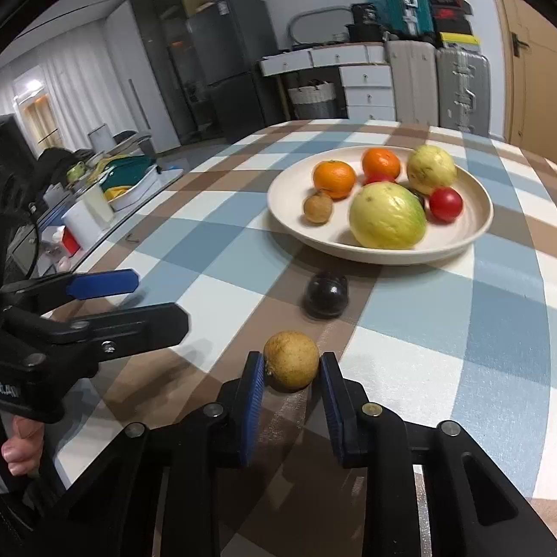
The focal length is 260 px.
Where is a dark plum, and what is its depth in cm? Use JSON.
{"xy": [327, 294], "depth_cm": 15.0}
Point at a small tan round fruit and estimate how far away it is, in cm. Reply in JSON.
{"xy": [291, 361], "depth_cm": 11.8}
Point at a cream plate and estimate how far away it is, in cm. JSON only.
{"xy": [477, 234], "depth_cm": 14.6}
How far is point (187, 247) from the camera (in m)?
0.25
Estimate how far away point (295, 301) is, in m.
0.18
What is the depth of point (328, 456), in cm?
10.9
